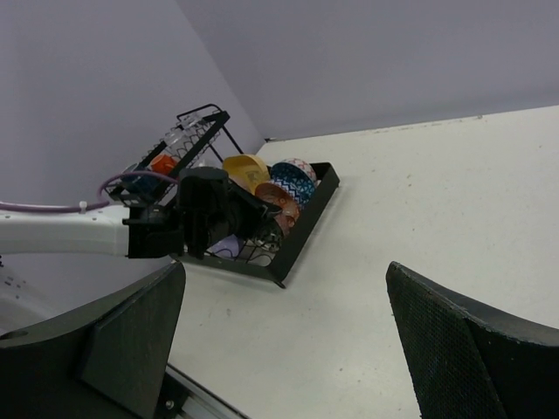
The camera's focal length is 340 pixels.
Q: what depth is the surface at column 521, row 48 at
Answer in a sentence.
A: The surface at column 521, row 48 lies at roughly 61.2 cm from the camera.
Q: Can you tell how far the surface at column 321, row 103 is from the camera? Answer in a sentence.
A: The z-distance from the camera to the surface at column 321, row 103 is 94.2 cm.
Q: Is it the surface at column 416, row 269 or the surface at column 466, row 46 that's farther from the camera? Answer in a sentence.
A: Comparing the surface at column 416, row 269 with the surface at column 466, row 46, the object at greater depth is the surface at column 466, row 46.
